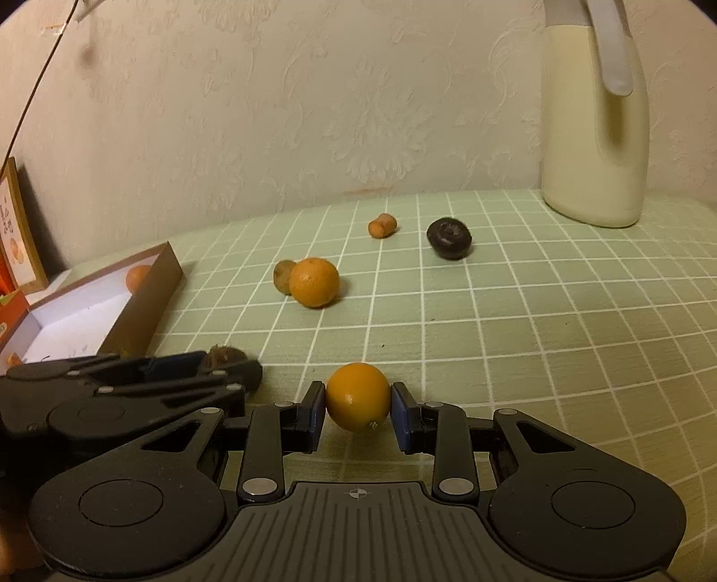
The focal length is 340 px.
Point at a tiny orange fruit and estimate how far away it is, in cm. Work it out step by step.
Location: (314, 277)
Edge pixels: (289, 282), (339, 282)
Apparent size = 339 − 289 = 50 px
Actual size ≈ 3.8 cm
Depth = focal length × actual size ÷ apparent size = 340 × 3.8 ÷ 50 = 25.8 cm
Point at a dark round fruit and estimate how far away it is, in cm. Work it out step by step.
Location: (449, 237)
Edge pixels: (437, 219), (463, 257)
Apparent size = √((463 − 437)² + (257 − 219)²) = 46 px
Actual size ≈ 4.0 cm
Depth = focal length × actual size ÷ apparent size = 340 × 4.0 ÷ 46 = 29.6 cm
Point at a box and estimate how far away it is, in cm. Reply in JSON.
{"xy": [93, 316], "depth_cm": 34.1}
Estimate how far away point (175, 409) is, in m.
0.104
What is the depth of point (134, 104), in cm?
37.3
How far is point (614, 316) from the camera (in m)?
0.191
